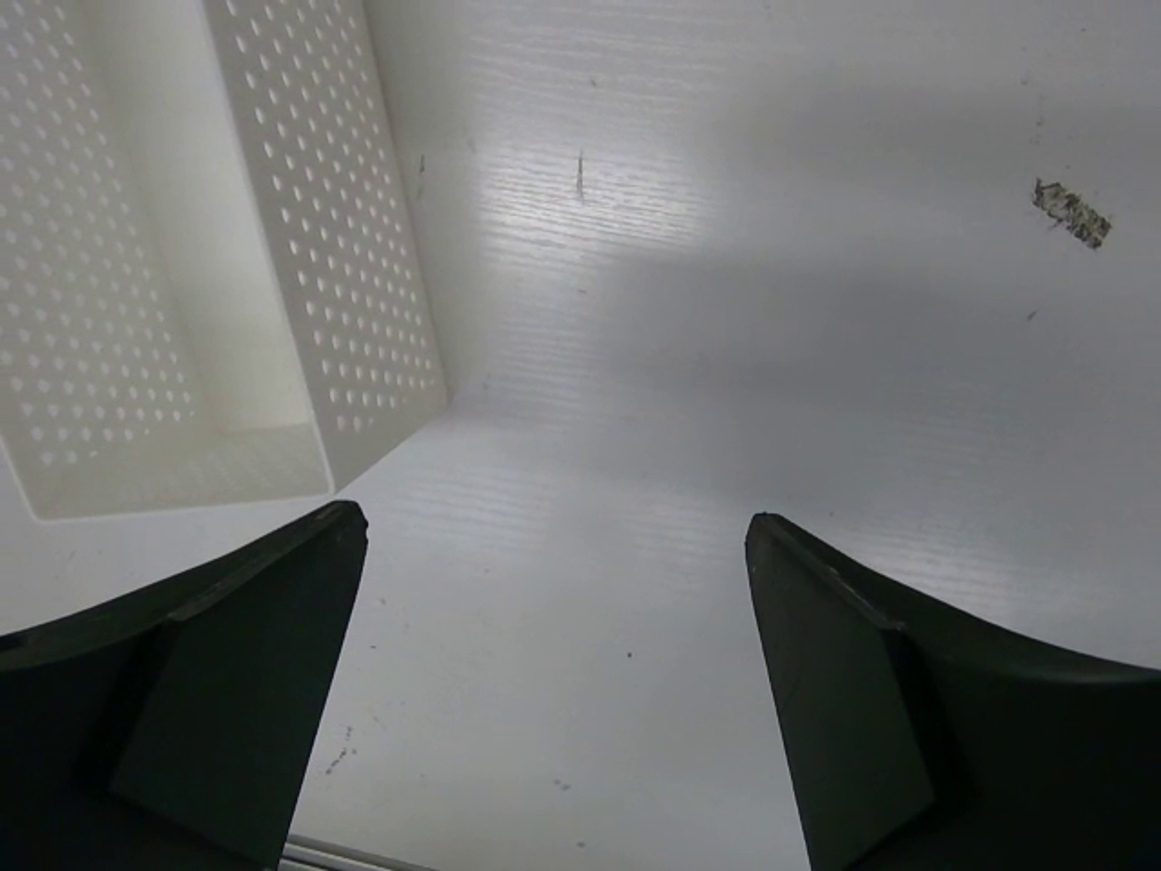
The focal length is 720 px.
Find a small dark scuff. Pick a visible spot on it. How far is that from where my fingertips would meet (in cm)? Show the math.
Where the fingertips would meet: pixel (551, 522), depth ≈ 14.9 cm
Small dark scuff: pixel (1054, 198), depth ≈ 24.5 cm
Forward = object depth - fingertip depth = 24.5 - 14.9 = 9.6 cm
Right of the fingertips ≈ 17.1 cm
Down from the fingertips ≈ -10.1 cm
Straight-line distance = √(forward² + right² + down²) = √(9.6² + 17.1² + (-10.1)²) = 22.1 cm
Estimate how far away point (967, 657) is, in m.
0.07
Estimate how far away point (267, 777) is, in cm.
10.7
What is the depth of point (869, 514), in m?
0.29
